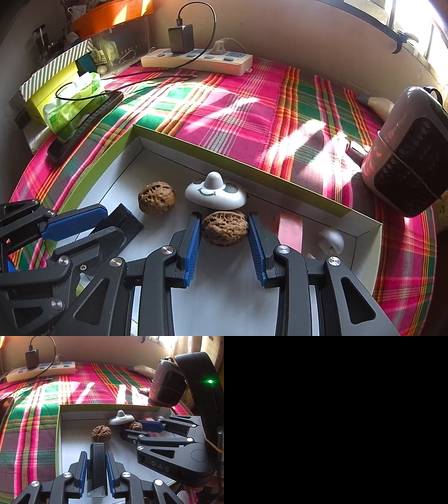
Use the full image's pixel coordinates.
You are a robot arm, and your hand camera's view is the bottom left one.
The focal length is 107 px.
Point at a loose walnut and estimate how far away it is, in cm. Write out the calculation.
Position in the image: (101, 434)
Edges: (91, 433), (111, 434)
Size in pixels = sqrt((111 - 91)^2 + (434 - 433)^2) = 20 px
Real size: about 2.8 cm
Depth = focal length * real size / size in pixels = 107 * 2.8 / 20 = 15.0 cm
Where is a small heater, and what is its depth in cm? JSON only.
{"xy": [167, 385], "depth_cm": 22.1}
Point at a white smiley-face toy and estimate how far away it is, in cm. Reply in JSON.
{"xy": [120, 418], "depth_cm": 16.2}
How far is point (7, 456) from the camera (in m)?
0.120
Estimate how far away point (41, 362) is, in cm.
37.7
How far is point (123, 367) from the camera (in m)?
0.455
